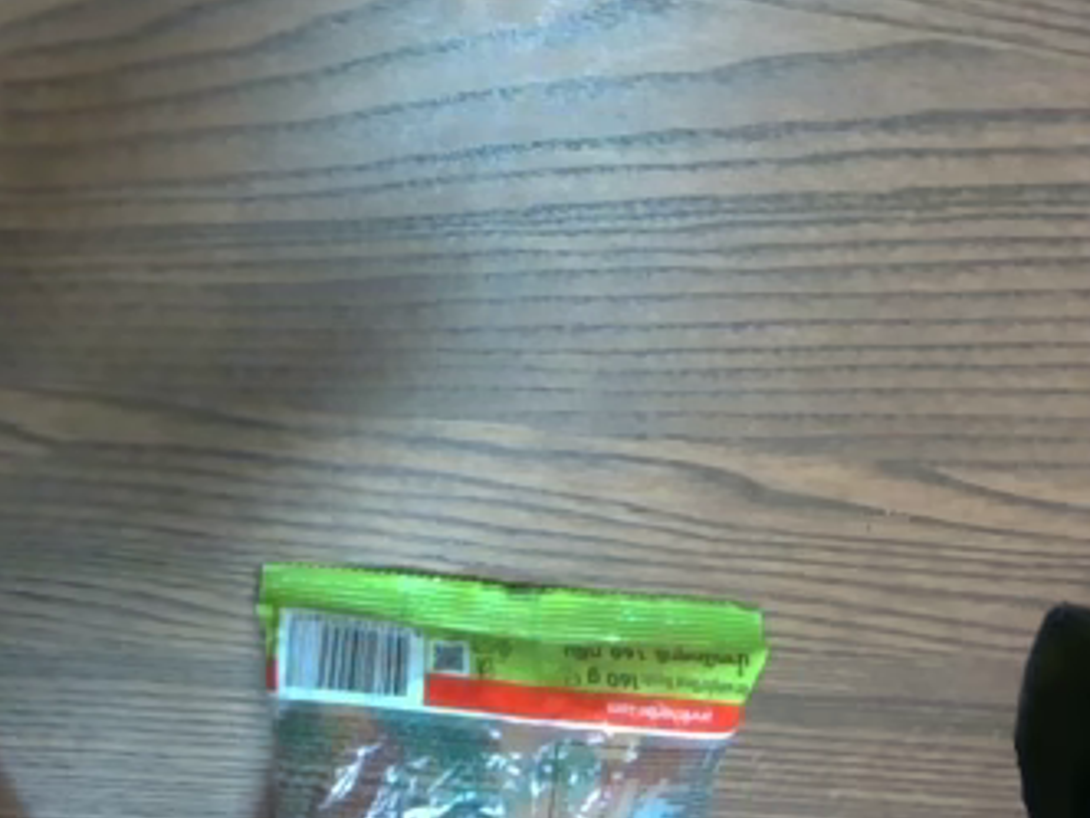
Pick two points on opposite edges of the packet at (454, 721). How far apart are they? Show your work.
Real size ≈ 13.5 cm
Endpoints: (274, 721), (737, 721)
Size in pixels = 737 − 274 = 463 px
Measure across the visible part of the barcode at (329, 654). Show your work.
Real size ≈ 3.9 cm
Endpoints: (280, 652), (421, 660)
Size in pixels = √((421 − 280)² + (660 − 652)²) = 141 px
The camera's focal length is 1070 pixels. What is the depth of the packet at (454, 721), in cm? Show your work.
Distance = focal length × real size ÷ size in pixels = 1070 × 13.5 ÷ 463 = 31.2 cm
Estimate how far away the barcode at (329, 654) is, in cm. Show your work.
Distance = focal length × real size ÷ size in pixels = 1070 × 3.9 ÷ 141 = 29.6 cm
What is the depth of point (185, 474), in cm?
28.0
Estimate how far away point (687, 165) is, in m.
0.283
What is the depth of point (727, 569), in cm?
30.5
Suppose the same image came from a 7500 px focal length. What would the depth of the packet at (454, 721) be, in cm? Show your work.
Distance = focal length × real size ÷ size in pixels = 7500 × 13.5 ÷ 463 = 218.7 cm
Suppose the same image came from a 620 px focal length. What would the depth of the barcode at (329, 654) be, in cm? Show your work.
Distance = focal length × real size ÷ size in pixels = 620 × 3.9 ÷ 141 = 17.1 cm
